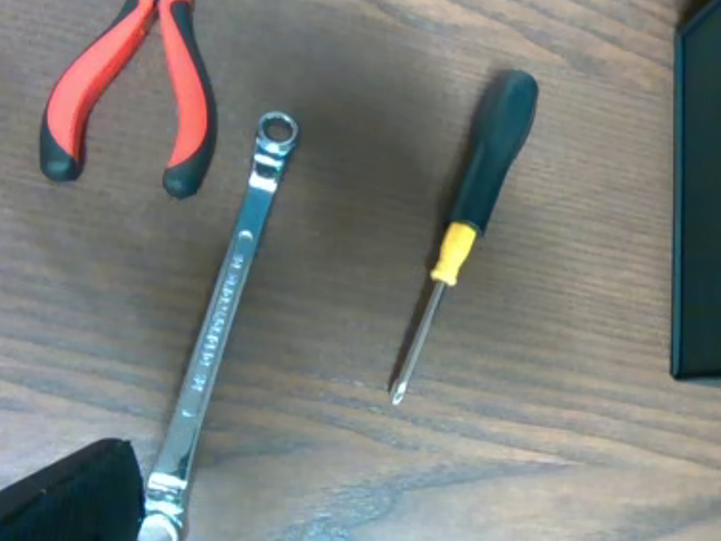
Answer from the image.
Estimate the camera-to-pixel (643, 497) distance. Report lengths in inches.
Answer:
9.7
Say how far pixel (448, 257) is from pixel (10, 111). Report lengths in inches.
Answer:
6.6
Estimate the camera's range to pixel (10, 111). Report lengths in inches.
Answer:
9.5
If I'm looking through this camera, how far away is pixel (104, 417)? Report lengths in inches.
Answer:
8.8
